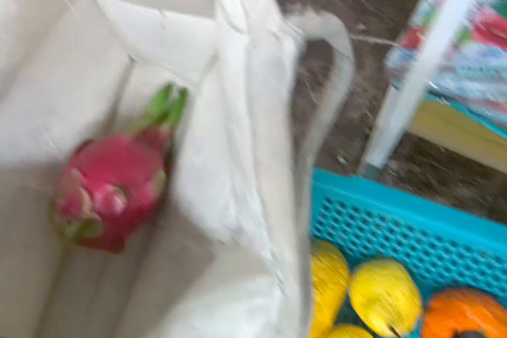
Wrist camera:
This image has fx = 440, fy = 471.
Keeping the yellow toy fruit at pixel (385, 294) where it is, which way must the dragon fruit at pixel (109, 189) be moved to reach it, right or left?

right

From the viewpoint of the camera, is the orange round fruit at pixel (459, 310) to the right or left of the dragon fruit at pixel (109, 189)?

right

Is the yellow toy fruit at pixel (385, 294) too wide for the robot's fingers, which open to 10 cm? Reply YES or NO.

NO

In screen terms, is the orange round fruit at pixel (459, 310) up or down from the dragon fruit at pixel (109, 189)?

down

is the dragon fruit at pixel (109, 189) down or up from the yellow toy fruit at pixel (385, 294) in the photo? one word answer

up

